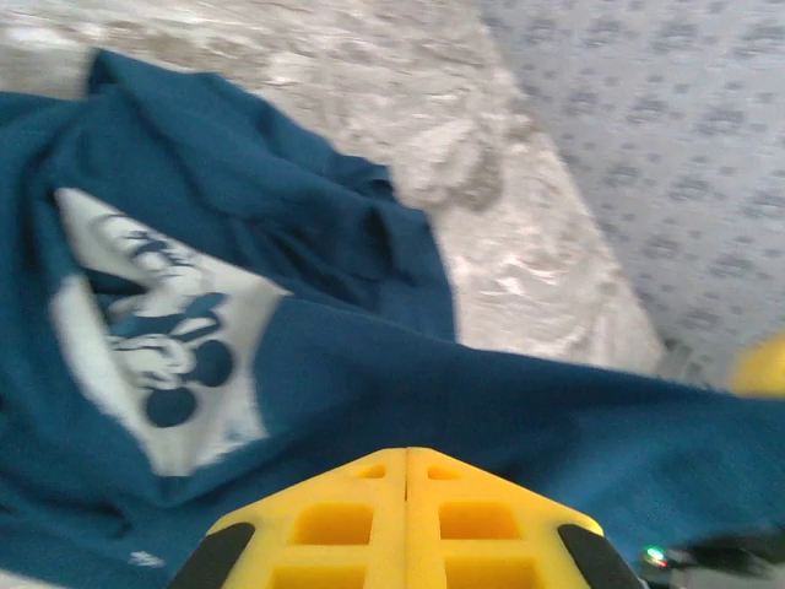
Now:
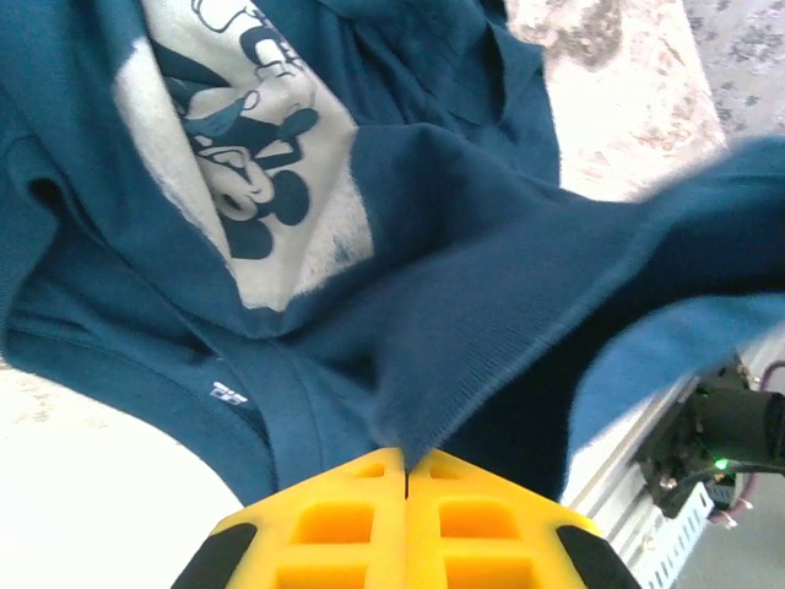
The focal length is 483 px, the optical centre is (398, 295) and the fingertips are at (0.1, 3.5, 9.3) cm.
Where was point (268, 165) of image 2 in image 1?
[189, 338]
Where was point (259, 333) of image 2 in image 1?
[170, 500]
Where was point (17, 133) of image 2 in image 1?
out of view
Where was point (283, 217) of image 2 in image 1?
[206, 381]
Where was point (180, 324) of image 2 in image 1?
[103, 498]
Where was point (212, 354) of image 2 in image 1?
[131, 523]
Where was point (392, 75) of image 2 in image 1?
[295, 252]
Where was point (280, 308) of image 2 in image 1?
[189, 474]
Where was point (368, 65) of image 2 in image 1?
[276, 247]
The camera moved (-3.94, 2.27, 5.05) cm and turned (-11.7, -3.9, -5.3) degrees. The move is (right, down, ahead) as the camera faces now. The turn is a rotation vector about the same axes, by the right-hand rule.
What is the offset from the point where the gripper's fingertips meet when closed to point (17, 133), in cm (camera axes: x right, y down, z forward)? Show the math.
Same point in image 1: out of view, so can't triangulate
Depth ~ 16.5 cm
Right of the camera ~ -13.2 cm
Down from the camera ~ -5.6 cm
Offset = (right, down, depth) - fingertips = (-13.2, -5.6, 16.5) - (0.1, 3.5, 9.3) = (-13.3, -9.1, 7.2) cm
Between the fingers? no
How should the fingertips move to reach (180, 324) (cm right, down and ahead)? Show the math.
Same point in image 1: (103, 498)
Lens distortion: small
Corrected for the turn = (103, 498) rotated by (11.7, 3.9, 5.3) degrees = (149, 361)
Disparity in y = 361 - 324 = 37 px
Pixels from centre = 361 - 295 = 66 px
Depth = (focal length * move down - pixels from centre * move ahead) / disparity = (483 * 2.27 - 66 * 5.05) / 37 = (1096.41 - 333.3) / 37 = 763.11 / 37 = 20.6 cm
Right of the camera = (x - centre x) * depth / focal length = (180 - 398) * 20.6 / 483 = -9.3 cm
Down from the camera = (y - centre y) * depth / focal length = (324 - 295) * 20.6 / 483 = 1.2 cm
Offset = (right, down, depth) - fingertips = (-9.3, 1.2, 20.6) - (0.1, 3.5, 9.3) = (-9.4, -2.3, 11.3) cm
Between the fingers? no
